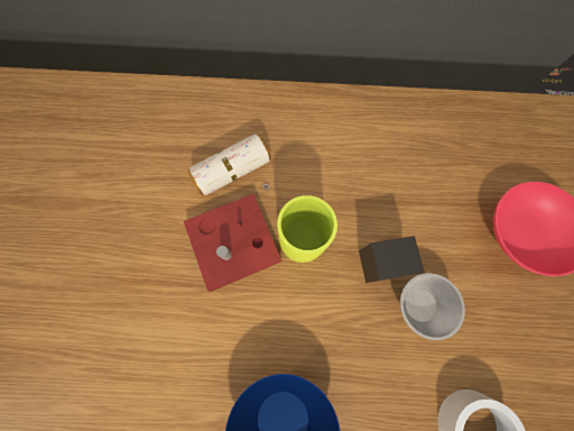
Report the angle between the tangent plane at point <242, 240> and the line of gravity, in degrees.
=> ~90 degrees
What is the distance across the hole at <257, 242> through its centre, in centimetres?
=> ~2 centimeters
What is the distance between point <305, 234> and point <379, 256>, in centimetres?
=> ~13 centimeters
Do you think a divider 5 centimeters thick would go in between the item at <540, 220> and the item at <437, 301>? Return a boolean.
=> True
